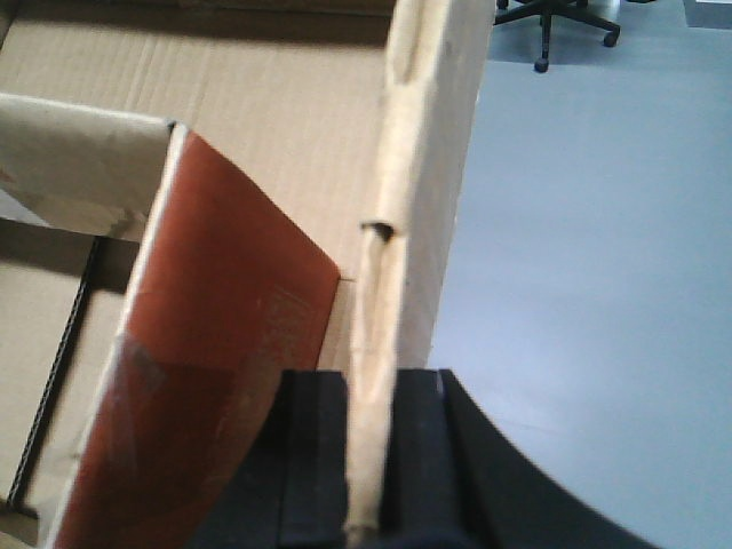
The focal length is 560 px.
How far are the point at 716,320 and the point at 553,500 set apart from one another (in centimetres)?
118.7

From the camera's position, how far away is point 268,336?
225 mm

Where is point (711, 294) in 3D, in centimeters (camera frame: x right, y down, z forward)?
(66.0, 7.3, 108.1)

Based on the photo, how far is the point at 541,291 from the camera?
1.10 m

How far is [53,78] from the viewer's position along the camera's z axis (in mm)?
345

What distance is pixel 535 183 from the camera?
1191 millimetres

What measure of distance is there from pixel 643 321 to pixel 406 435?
1111 millimetres

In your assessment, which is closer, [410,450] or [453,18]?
[410,450]

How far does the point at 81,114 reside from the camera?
189 millimetres

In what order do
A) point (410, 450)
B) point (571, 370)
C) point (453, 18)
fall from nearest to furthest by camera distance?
point (410, 450), point (453, 18), point (571, 370)

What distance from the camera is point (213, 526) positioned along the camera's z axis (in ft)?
0.24

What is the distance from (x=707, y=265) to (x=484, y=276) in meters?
0.42

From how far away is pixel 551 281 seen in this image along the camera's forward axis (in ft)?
3.63

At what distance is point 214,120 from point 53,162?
104 millimetres

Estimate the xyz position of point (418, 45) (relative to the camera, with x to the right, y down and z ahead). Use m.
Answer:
(0.011, -0.046, 0.123)

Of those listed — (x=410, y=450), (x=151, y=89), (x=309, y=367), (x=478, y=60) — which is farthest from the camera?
(x=151, y=89)

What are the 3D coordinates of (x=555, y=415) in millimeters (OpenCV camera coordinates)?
(350, 296, 1046)

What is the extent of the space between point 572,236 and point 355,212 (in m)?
0.94

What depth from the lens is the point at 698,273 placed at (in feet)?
3.58

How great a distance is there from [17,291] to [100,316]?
0.172ft

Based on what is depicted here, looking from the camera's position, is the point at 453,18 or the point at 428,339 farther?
the point at 428,339

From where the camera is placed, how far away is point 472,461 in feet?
0.27
